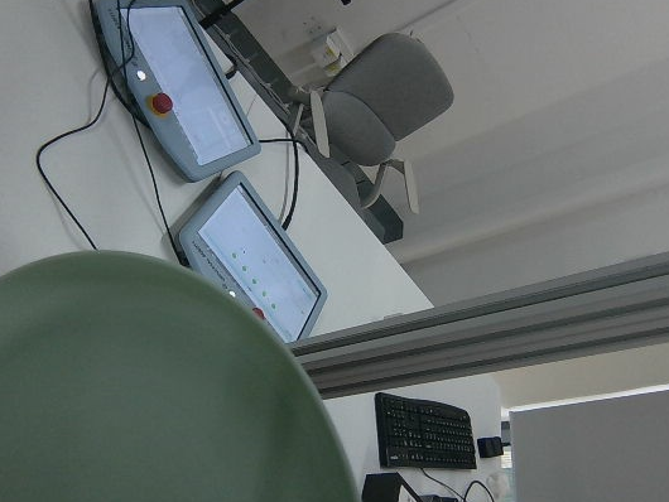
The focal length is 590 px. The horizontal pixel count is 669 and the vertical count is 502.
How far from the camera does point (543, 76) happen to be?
2383mm

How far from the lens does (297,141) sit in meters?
1.244

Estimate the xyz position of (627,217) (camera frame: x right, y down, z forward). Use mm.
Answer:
(1191, -135, 2407)

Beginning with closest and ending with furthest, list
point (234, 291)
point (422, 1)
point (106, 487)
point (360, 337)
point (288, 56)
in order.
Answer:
point (106, 487) < point (360, 337) < point (234, 291) < point (422, 1) < point (288, 56)

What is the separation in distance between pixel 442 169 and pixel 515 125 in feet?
1.354

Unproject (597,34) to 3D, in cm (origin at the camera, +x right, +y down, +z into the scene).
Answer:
(98.0, -80.7, 221.2)

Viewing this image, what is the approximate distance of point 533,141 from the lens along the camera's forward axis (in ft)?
8.621

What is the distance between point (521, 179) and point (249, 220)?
2.024 meters

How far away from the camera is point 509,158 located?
271.9cm

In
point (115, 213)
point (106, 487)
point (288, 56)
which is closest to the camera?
point (106, 487)

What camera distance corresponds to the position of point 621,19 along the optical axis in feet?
7.058

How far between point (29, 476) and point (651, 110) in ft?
8.774

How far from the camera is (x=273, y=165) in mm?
1158

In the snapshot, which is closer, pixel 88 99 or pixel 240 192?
pixel 88 99

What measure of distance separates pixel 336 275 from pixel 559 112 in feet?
5.563

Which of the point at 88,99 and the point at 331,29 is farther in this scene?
the point at 331,29

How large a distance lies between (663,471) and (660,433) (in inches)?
3.39

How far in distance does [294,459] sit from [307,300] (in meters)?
0.844

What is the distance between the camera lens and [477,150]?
2731mm

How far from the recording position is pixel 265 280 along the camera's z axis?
994 millimetres

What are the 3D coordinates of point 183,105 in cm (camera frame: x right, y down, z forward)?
(-24.3, -23.4, 94.3)

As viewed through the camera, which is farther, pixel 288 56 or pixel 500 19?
pixel 288 56

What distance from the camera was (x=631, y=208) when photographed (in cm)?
241.7
